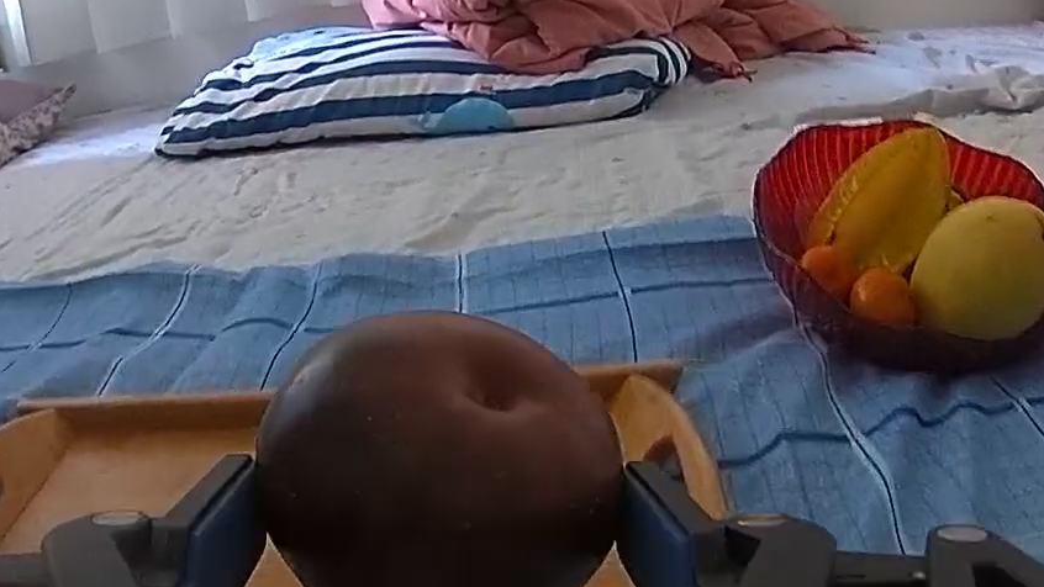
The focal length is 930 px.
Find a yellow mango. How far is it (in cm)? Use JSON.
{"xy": [986, 268], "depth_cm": 41.4}
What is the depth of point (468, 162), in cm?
100.5
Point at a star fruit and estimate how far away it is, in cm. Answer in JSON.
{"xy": [882, 194], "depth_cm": 49.5}
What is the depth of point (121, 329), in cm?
61.8
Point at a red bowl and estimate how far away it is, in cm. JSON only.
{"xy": [792, 231], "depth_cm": 53.3}
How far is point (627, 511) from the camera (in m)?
0.121
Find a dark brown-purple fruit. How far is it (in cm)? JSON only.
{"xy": [438, 471], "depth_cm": 11.6}
